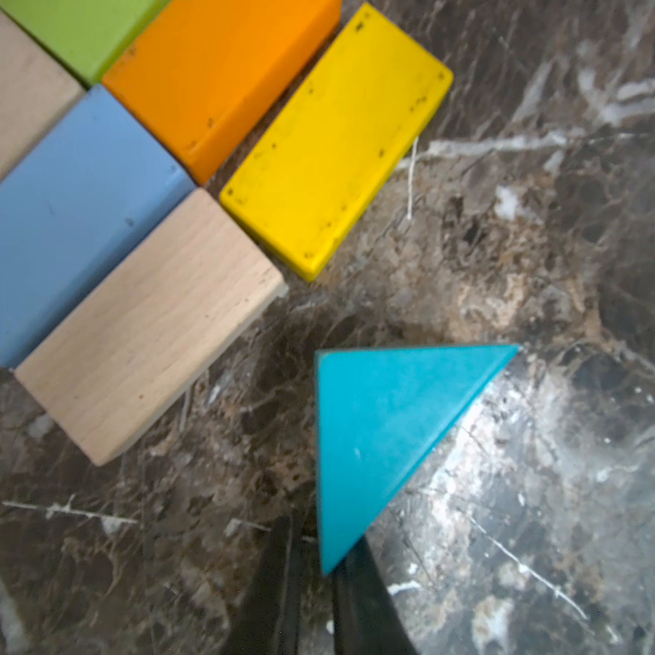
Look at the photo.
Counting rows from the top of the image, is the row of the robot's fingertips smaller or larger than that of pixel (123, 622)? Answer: smaller
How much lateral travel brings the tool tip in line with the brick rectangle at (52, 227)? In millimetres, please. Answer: left: 61
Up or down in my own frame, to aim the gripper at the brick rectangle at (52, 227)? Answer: up
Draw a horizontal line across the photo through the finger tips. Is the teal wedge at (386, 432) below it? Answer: no
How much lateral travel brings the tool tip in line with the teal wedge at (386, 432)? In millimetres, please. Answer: right: 14
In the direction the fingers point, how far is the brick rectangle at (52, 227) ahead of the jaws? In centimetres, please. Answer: 2.3
